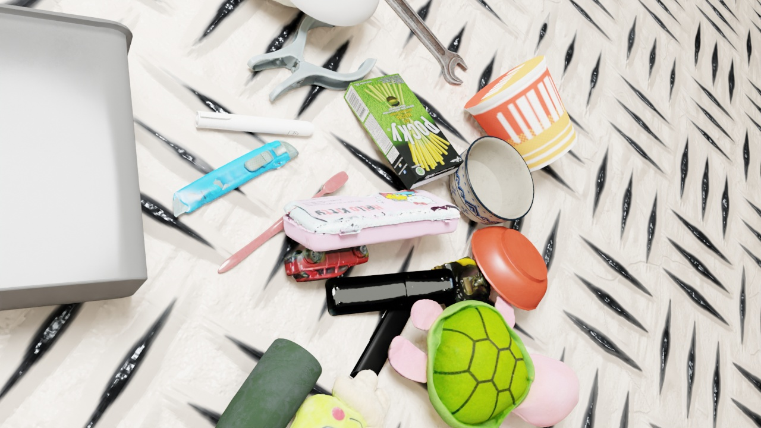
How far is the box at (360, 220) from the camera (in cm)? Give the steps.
Endpoints: (283, 230), (455, 205)
True size: about 18.8 cm
Size in the image = sqrt((455 - 283)^2 + (230 - 205)^2) = 174 px
Focal length: about 550 px
Depth = focal length * true size / size in the image = 550 * 18.8 / 174 = 59.4 cm
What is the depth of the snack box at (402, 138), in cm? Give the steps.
Endpoints: (367, 79), (439, 178)
True size: about 15.1 cm
Size in the image = sqrt((439 - 367)^2 + (178 - 79)^2) = 122 px
Depth = focal length * true size / size in the image = 550 * 15.1 / 122 = 68.1 cm
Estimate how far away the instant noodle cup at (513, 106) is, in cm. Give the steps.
Endpoints: (498, 77), (553, 162)
True size: about 14.2 cm
Size in the image = sqrt((553 - 498)^2 + (162 - 77)^2) = 101 px
Depth = focal length * true size / size in the image = 550 * 14.2 / 101 = 77.3 cm
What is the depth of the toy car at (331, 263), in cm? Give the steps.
Endpoints: (284, 266), (368, 259)
True size: about 8.8 cm
Size in the image = sqrt((368 - 284)^2 + (266 - 259)^2) = 84 px
Depth = focal length * true size / size in the image = 550 * 8.8 / 84 = 57.6 cm
